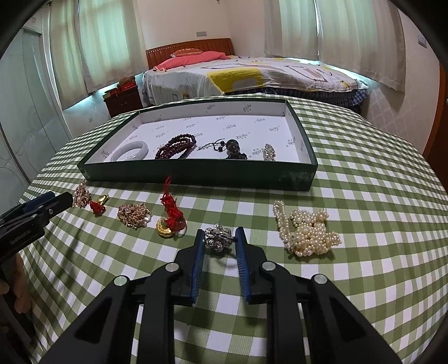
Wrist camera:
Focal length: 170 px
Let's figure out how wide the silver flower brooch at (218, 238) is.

About 2.2cm

